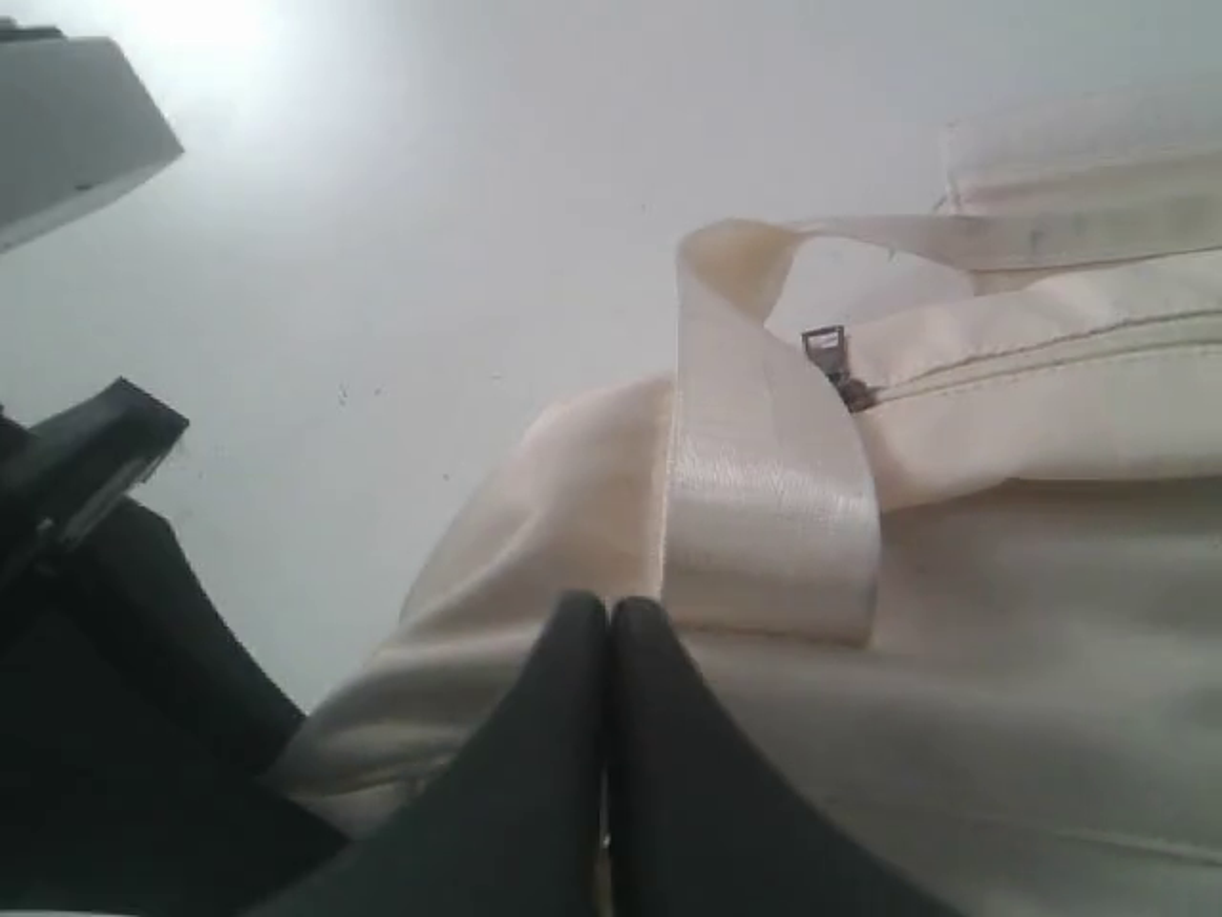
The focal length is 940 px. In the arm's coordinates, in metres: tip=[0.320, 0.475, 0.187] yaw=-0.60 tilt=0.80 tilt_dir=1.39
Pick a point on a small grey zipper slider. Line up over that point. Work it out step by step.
Small grey zipper slider: at (825, 344)
Going straight down, the gripper lands at: (829, 726)
Offset right in the picture ≈ 0.016 m
Offset up in the picture ≈ 0.091 m
Picture right, in the arm's axes = (cos(yaw), sin(yaw)) = (cos(-0.60), sin(-0.60)) = (0.825, -0.565)
Picture up, in the arm's axes = (-sin(yaw), cos(yaw)) = (0.565, 0.825)
Move = offset right · picture right + offset up · picture up = 0.016 · (0.825, -0.565) + 0.091 · (0.565, 0.825) = (0.065, 0.066) m
New position = tip + move = (0.320, 0.475) + (0.065, 0.066) = (0.385, 0.541) m
Distance to move = √(0.065² + 0.066²) = 0.093 m
Already lined up (within 0.02 m)? 0.093 ≥ 0.02, so no
